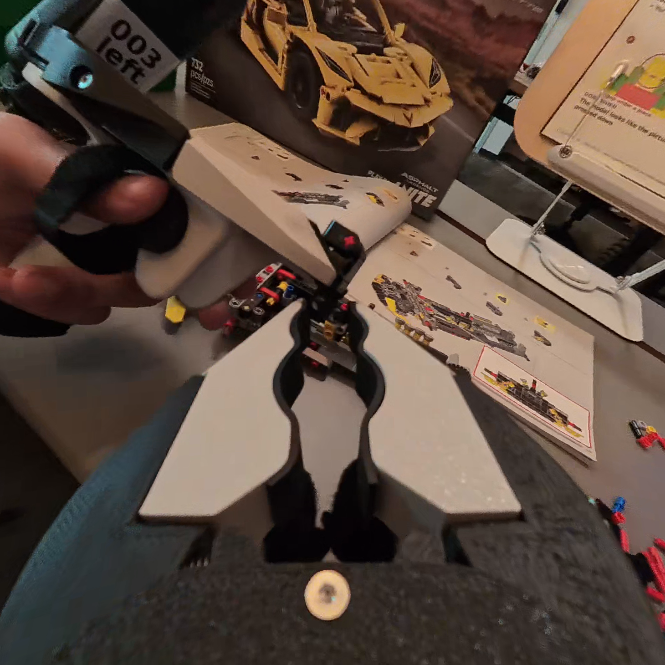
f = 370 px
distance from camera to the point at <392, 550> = 19cm
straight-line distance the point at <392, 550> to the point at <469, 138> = 42cm
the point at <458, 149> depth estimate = 43cm
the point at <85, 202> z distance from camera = 13cm
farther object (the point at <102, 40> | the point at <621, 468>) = the point at <621, 468>
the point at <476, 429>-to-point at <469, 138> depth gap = 34cm
